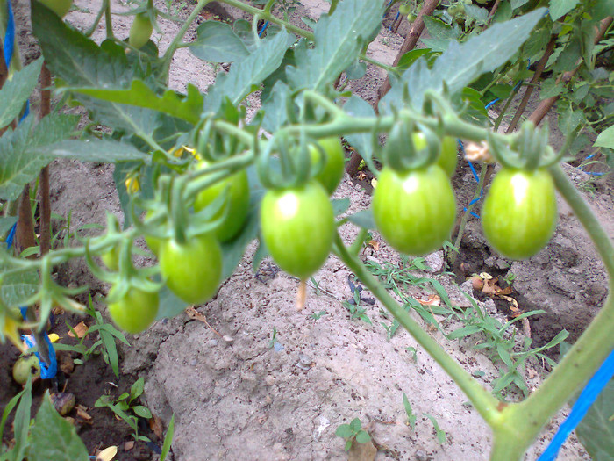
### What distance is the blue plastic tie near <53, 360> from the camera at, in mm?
About 446 mm.

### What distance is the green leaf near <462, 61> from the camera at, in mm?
About 260 mm.

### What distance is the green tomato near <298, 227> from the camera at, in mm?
About 210 mm.

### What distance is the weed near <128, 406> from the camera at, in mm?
About 475 mm.

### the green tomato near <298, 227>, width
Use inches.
About 1.0 in.

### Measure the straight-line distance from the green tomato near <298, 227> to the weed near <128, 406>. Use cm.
About 33.2 cm.

